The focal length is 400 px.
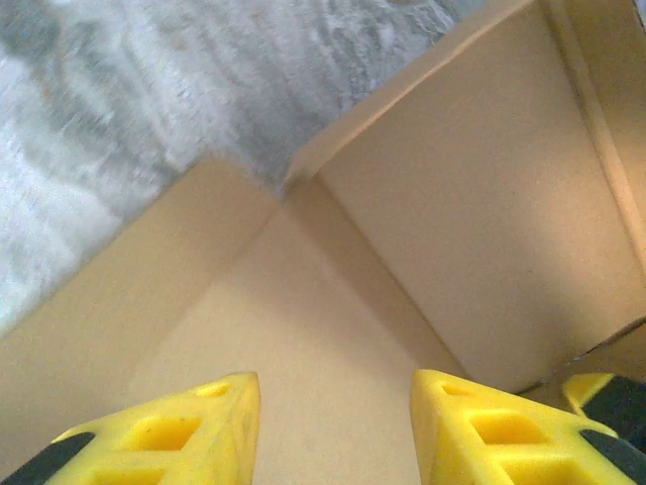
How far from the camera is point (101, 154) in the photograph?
0.25 metres

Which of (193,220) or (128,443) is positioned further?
(193,220)

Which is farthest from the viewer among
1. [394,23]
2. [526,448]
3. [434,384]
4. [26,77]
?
[394,23]

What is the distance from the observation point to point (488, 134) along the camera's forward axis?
24.1 centimetres

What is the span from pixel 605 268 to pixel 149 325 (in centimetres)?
32.3

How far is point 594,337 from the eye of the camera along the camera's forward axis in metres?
0.31

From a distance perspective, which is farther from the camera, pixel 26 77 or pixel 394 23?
pixel 394 23

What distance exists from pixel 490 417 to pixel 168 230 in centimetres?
24.1

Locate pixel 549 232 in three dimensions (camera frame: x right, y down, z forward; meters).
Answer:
(0.153, -0.007, 0.271)

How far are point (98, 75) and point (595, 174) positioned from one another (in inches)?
12.67

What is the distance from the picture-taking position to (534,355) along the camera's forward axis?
0.31 metres

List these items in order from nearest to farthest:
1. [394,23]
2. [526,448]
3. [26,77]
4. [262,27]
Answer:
[526,448], [26,77], [262,27], [394,23]

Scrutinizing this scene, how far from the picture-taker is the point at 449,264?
278 millimetres

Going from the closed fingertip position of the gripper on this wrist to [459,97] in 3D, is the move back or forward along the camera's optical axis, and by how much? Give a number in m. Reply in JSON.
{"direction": "forward", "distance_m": 0.138}

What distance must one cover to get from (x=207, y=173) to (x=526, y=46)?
0.21 meters

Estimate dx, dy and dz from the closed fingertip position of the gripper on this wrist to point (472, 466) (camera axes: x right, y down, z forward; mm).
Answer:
(19, -4, -38)

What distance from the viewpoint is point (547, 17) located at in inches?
8.47

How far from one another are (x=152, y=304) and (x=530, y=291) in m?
0.27

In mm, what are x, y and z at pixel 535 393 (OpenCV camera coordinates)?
(170, 123, 320)

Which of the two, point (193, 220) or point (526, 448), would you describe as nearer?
point (526, 448)

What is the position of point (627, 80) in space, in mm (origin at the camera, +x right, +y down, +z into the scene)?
(158, -86, 207)

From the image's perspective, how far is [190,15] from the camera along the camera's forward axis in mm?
266

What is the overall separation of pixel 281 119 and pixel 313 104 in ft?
0.10

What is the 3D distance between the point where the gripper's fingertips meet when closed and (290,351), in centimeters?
20.8

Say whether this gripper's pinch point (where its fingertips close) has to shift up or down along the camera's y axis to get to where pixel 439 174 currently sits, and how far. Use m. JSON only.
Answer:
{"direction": "up", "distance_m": 0.078}

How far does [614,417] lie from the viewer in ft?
0.85

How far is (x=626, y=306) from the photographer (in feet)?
0.98
